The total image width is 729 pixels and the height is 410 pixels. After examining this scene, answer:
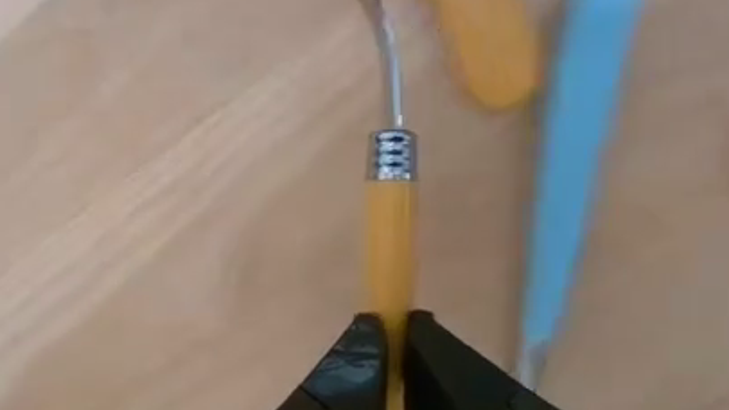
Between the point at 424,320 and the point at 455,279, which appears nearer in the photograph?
the point at 424,320

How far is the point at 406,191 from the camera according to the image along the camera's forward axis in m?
0.10

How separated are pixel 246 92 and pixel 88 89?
41 mm

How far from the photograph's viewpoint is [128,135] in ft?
0.49

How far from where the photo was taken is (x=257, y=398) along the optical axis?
0.515ft

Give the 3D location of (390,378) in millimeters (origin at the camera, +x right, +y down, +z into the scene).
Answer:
(4, 29, 95)

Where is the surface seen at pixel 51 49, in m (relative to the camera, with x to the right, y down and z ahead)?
(-0.080, -0.040, 0.146)

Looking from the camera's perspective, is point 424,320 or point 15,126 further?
point 15,126

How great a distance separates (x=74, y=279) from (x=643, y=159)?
0.15 m

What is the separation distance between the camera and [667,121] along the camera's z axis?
0.489ft

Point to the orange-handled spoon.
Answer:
(386, 256)

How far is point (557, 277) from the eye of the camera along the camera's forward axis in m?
0.15

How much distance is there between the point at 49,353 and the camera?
0.509 ft

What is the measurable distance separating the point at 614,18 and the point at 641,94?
2.0cm

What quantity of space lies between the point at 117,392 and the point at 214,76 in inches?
3.60

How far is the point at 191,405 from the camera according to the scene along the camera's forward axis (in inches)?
6.19

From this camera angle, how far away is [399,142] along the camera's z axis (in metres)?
0.10
